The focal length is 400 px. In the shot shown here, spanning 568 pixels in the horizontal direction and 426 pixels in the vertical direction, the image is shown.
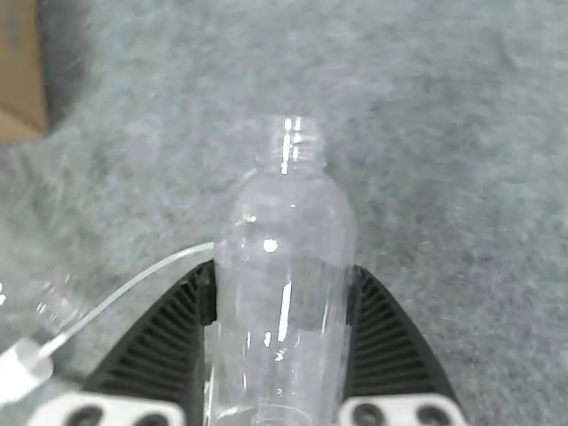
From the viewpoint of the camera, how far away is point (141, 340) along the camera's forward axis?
95 mm

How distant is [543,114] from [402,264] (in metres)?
0.122

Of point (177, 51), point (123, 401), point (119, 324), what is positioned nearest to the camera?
point (123, 401)

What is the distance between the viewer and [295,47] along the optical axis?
0.231 metres

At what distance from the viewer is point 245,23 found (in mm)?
232

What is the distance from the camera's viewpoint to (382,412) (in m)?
0.076

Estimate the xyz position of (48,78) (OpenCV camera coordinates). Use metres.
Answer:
(-0.136, -0.075, 0.223)

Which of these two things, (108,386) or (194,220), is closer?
(108,386)

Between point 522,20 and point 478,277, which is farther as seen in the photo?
point 522,20

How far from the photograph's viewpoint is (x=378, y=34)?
23.5 centimetres

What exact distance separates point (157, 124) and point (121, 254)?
0.240 feet

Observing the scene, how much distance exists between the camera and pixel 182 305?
0.365 feet

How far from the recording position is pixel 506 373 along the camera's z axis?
21.1cm

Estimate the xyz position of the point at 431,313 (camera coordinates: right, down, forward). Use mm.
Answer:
(73, 53, 213)

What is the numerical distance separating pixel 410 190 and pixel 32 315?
210 mm

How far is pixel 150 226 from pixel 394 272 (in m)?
0.133

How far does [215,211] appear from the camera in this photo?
217 mm

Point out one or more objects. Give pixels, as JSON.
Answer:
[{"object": "open-necked bottle", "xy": [284, 213]}]
